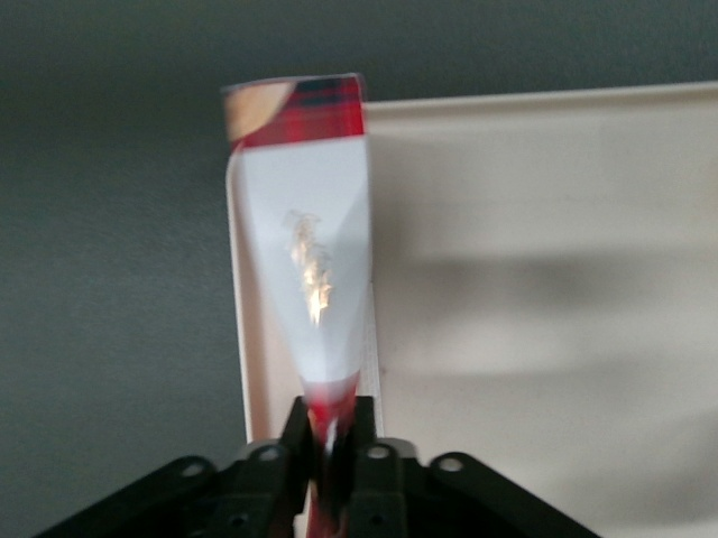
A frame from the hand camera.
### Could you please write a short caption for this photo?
Gripper holding a tartan-trimmed packet

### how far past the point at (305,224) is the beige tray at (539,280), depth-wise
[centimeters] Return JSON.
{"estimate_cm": 10}

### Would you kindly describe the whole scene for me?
A black gripper holds a narrow white and red packet with a tartan pattern at its top end. Behind it, a pale, shallow tray with a raised rim rests on a plain dark grey-green surface. The picture is somewhat blurry.

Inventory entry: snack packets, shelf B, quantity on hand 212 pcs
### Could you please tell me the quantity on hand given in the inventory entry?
212 pcs

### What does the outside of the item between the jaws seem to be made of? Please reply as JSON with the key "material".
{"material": "glossy plastic film"}

